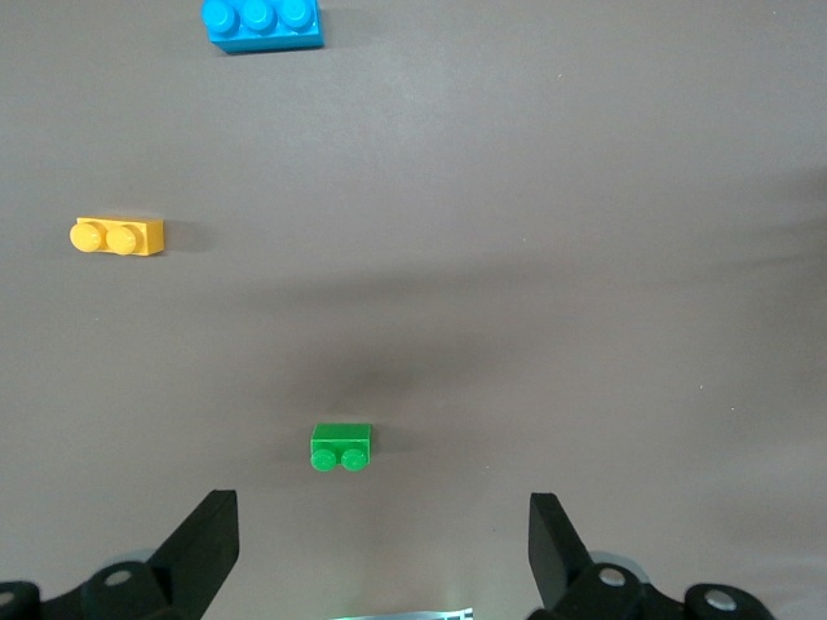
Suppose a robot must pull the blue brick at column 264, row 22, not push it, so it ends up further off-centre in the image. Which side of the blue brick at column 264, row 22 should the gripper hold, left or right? Left.
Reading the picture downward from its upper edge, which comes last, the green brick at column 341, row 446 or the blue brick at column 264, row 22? The green brick.
